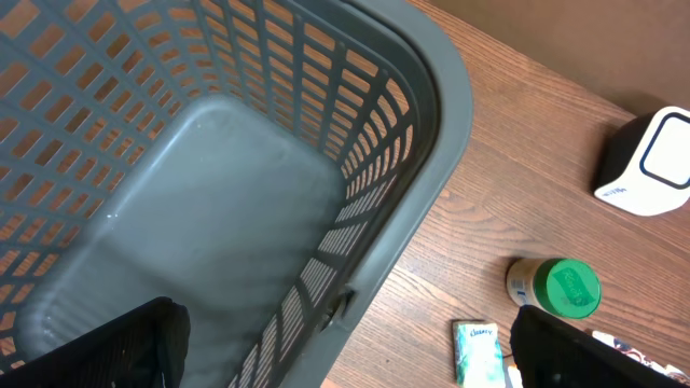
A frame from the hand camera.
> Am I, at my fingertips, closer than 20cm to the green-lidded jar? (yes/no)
no
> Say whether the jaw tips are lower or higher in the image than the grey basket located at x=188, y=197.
lower
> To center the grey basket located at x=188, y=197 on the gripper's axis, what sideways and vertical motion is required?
18.9cm left; 11.5cm down
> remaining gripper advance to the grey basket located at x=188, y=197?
30.2cm
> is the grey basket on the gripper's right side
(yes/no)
no
